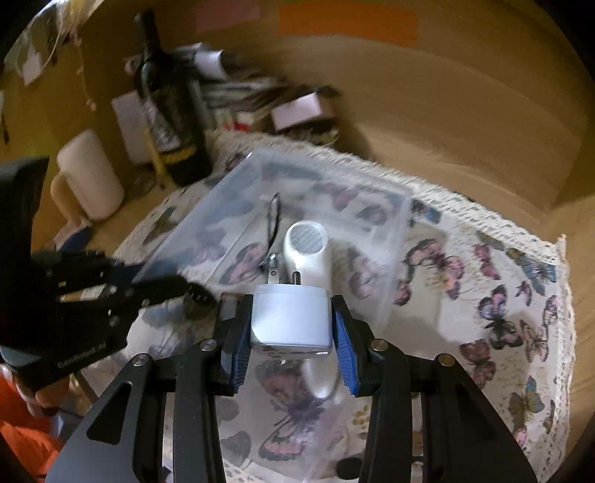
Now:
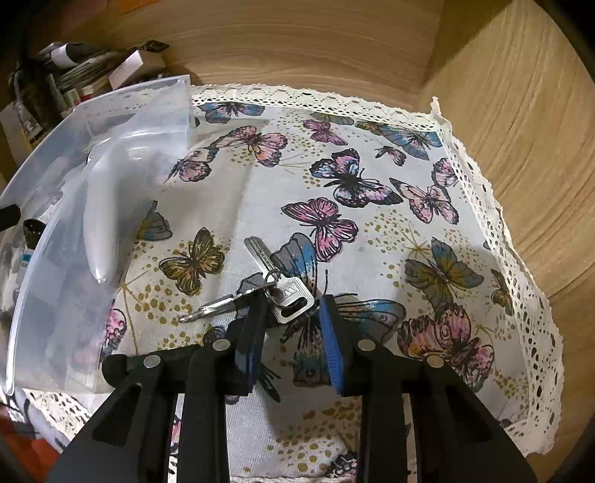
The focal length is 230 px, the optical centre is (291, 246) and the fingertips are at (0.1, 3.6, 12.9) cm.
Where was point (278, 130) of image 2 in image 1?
[456, 253]
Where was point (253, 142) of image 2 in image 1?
[440, 265]
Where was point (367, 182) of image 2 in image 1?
[508, 325]
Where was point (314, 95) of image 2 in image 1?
[481, 211]
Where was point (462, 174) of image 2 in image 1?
[562, 316]
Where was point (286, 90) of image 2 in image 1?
[460, 200]
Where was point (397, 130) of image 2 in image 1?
[530, 261]
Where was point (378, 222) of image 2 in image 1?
[506, 363]
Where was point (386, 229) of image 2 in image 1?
[509, 369]
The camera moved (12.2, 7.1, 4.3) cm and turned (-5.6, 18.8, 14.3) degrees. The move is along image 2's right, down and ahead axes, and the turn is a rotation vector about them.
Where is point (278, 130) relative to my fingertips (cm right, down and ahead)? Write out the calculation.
Same point in image 1: (456, 253)
Lens distortion: too large to triangulate
Estimated depth ≈ 22.6 cm
Right of the camera ≈ -1.4 cm
Down from the camera ≈ -12.5 cm
Offset = (right, down, depth) - fingertips = (-1.4, -12.5, 22.6) - (0.1, 3.6, 12.9) = (-1.5, -16.1, 9.7) cm
Between the fingers? no
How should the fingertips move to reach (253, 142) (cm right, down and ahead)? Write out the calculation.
Same point in image 1: (440, 265)
Lens distortion: too large to triangulate
Estimated depth ≈ 21.1 cm
Right of the camera ≈ -3.8 cm
Down from the camera ≈ -10.4 cm
Offset = (right, down, depth) - fingertips = (-3.8, -10.4, 21.1) - (0.1, 3.6, 12.9) = (-3.9, -14.0, 8.2) cm
Between the fingers? no
